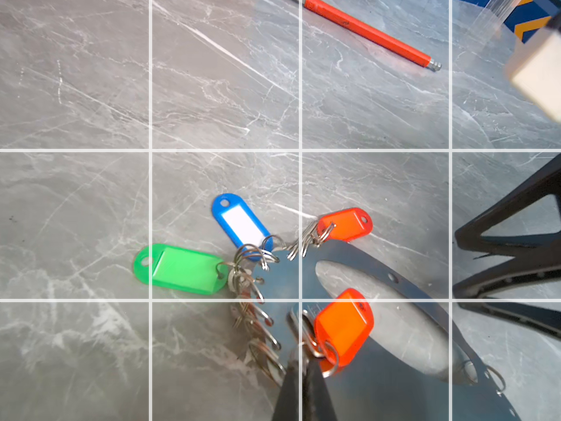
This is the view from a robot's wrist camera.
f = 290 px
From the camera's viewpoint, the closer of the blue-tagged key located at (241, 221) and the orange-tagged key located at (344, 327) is the orange-tagged key.
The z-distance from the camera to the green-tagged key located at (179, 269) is 6 inches.
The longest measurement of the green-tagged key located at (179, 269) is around 2 inches.
